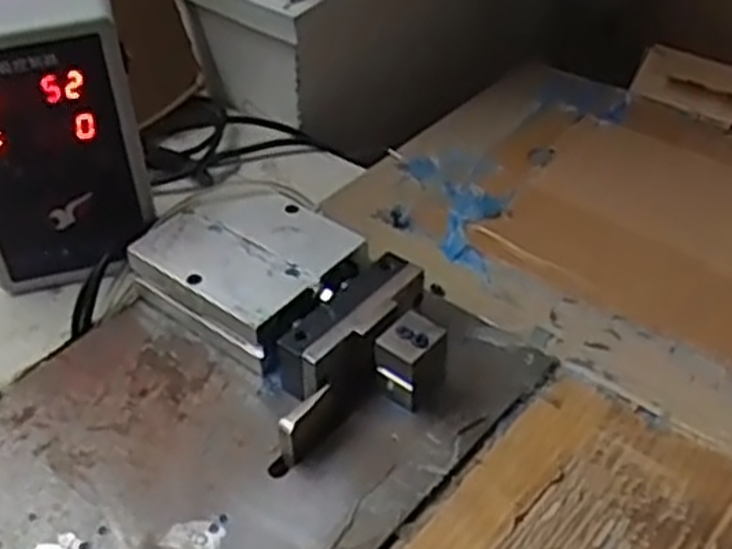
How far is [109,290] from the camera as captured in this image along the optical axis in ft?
1.926

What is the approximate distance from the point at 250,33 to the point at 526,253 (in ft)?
0.875

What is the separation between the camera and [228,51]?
73.1cm

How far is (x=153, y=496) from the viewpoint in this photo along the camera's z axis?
465mm

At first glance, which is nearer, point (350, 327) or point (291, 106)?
point (350, 327)

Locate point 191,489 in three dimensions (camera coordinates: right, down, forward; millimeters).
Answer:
(-89, 110, 467)

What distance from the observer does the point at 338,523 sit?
0.451 metres

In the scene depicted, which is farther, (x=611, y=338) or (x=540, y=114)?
(x=540, y=114)

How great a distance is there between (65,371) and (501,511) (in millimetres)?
260

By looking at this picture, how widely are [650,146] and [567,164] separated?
0.068 metres

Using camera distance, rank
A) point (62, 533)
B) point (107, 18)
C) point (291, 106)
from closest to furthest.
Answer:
point (62, 533), point (107, 18), point (291, 106)

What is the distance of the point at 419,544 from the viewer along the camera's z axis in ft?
1.468

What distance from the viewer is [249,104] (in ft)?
2.464

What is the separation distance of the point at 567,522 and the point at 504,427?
2.46 inches

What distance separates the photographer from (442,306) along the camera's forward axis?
0.571m

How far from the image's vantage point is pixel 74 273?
602mm

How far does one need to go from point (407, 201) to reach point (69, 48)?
26.2cm

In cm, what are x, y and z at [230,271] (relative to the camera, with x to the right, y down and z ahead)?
(-7.9, -0.2, 53.5)

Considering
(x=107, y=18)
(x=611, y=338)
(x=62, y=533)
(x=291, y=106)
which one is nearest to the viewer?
(x=62, y=533)

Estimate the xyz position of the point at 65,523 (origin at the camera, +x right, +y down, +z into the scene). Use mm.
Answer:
(-150, 125, 453)

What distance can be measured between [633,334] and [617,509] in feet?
0.404

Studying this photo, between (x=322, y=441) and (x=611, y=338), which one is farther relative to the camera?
(x=611, y=338)

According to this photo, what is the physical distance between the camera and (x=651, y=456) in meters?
0.491
